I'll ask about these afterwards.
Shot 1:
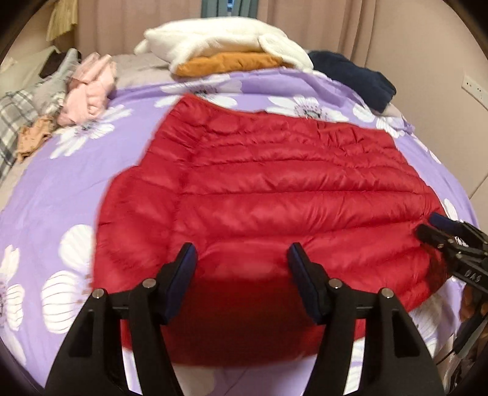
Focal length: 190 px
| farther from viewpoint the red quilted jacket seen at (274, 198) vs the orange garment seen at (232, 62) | orange garment |
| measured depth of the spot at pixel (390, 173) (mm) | 178 |
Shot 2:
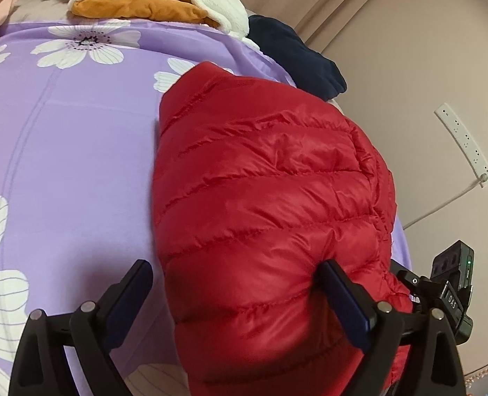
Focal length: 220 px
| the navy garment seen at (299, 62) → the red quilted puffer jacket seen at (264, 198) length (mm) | 506 |
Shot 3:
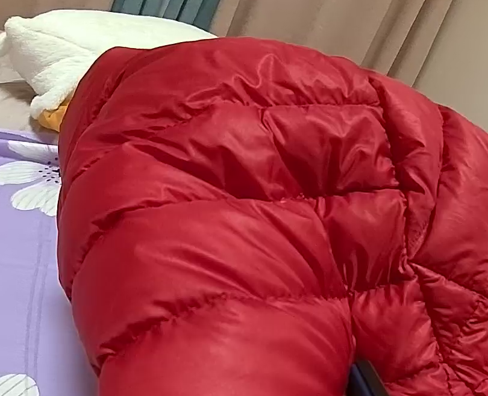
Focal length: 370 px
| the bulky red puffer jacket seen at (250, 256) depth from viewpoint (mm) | 96 |
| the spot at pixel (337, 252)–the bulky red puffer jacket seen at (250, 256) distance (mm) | 34 |
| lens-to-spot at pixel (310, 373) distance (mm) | 83 |
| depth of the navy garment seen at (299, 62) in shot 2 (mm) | 453 |
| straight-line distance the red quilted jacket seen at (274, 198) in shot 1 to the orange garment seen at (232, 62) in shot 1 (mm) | 506 |
